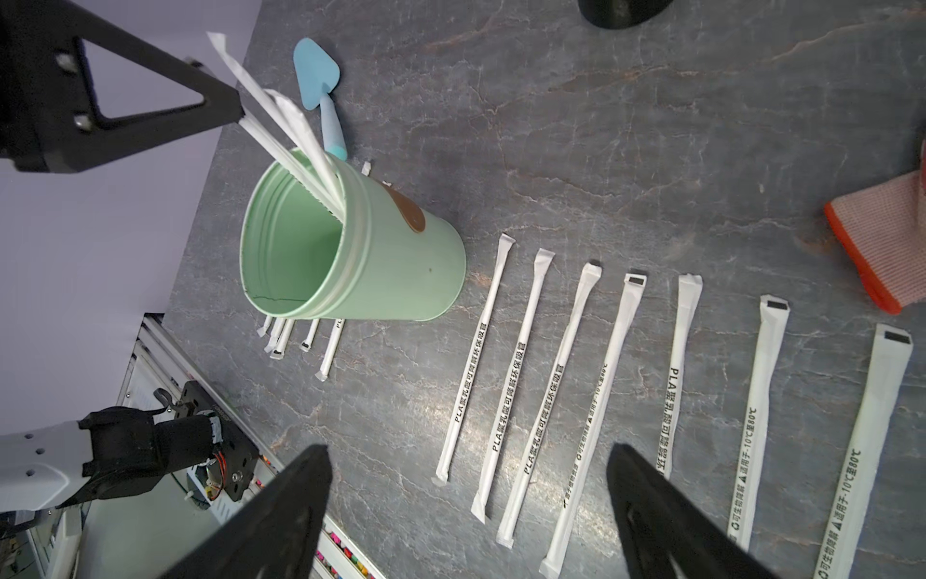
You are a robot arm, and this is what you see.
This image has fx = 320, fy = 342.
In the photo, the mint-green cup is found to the left of the gripper.
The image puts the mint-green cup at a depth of twenty-two centimetres.
